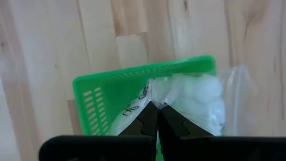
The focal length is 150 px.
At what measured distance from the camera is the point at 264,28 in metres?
0.20

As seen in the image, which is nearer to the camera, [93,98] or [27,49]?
[93,98]

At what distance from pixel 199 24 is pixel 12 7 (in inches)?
10.33

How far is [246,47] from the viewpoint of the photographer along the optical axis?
0.668 feet

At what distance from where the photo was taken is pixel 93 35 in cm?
20.4

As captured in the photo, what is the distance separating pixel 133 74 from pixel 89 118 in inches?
2.85

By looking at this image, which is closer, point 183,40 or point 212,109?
point 212,109

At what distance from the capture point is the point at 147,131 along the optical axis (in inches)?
2.47

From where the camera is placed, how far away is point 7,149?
224mm

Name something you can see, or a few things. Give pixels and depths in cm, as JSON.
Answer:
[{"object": "green basket", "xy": [112, 89], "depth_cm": 21.0}]

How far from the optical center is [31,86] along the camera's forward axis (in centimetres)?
21.3

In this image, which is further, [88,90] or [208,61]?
[88,90]

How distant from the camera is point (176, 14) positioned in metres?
0.20

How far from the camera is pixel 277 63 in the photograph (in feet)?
0.67

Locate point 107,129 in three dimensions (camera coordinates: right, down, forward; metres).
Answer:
(-0.051, 0.069, 0.206)

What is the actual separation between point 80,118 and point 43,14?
159 millimetres

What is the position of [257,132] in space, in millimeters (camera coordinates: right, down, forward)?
(173, 77, 217)

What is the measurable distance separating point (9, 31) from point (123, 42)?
0.533 feet
